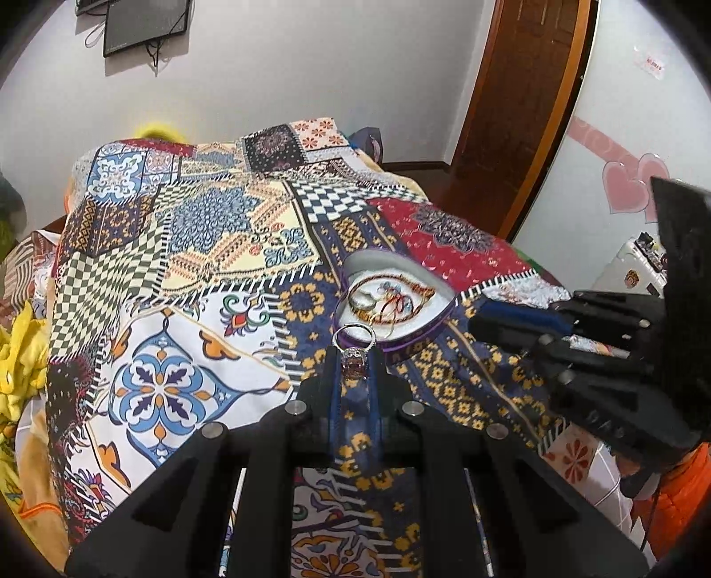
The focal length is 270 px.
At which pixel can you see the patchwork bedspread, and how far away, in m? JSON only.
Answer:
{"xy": [186, 276], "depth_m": 0.240}

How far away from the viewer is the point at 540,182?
3.025ft

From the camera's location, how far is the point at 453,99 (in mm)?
1613

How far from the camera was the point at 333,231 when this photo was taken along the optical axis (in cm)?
30.6

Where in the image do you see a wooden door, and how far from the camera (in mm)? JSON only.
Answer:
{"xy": [525, 106], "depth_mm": 1240}

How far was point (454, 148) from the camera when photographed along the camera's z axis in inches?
76.13

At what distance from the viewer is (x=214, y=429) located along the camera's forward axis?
2.54 inches

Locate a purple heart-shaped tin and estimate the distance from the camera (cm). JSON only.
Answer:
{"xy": [433, 322], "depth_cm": 19.4}

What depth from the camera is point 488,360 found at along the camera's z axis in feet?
0.663

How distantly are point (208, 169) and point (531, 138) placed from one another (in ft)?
5.930

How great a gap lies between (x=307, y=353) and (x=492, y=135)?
205.2 centimetres

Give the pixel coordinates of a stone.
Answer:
[354,351]

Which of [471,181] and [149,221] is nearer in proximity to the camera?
[149,221]

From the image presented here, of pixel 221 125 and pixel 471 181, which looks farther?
pixel 471 181

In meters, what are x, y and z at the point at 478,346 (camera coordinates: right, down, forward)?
(0.103, 0.050, 0.210)

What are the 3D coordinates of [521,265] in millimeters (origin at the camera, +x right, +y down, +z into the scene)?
(211, -27, 305)

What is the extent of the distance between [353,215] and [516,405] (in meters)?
0.271

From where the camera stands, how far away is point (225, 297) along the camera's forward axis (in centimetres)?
22.6

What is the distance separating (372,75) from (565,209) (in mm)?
1247

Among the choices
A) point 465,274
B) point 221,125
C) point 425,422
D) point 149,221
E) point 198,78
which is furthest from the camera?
point 221,125

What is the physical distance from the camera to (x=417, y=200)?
459 millimetres
